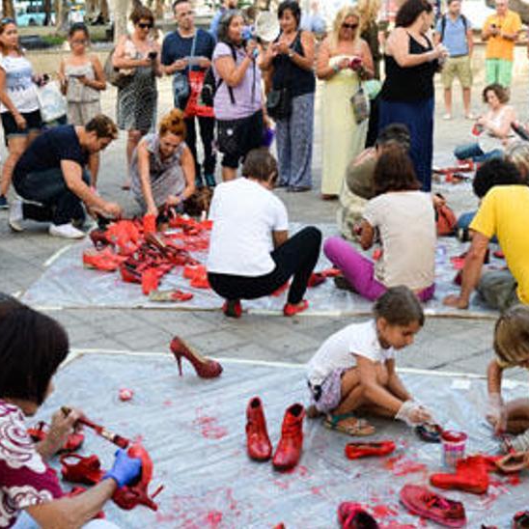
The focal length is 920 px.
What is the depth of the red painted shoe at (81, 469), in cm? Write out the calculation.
Opposite edges: (60, 471), (103, 471)
True size parallel to the image plane ≈ 15.5 cm
Size in the image = 103 − 60 = 43 px
Distance from the camera = focal length × true size / size in the image = 920 × 15.5 / 43 = 331.6 cm
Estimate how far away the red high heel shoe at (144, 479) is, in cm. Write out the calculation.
Opposite edges: (132, 442), (132, 509)
True size parallel to the image plane ≈ 19.2 cm
Size in the image = 509 − 442 = 67 px
Distance from the camera = focal length × true size / size in the image = 920 × 19.2 / 67 = 263.6 cm
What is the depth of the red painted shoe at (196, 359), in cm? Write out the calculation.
Opposite edges: (168, 342), (220, 375)
True size parallel to the image plane ≈ 27.6 cm
Size in the image = √((220 − 168)² + (375 − 342)²) = 62 px
Distance from the camera = focal length × true size / size in the image = 920 × 27.6 / 62 = 409.5 cm
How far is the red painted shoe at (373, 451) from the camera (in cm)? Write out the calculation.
Opposite edges: (343, 451), (396, 447)
True size parallel to the image plane ≈ 19.7 cm
Size in the image = √((396 − 343)² + (451 − 447)²) = 53 px
Distance from the camera = focal length × true size / size in the image = 920 × 19.7 / 53 = 342.0 cm
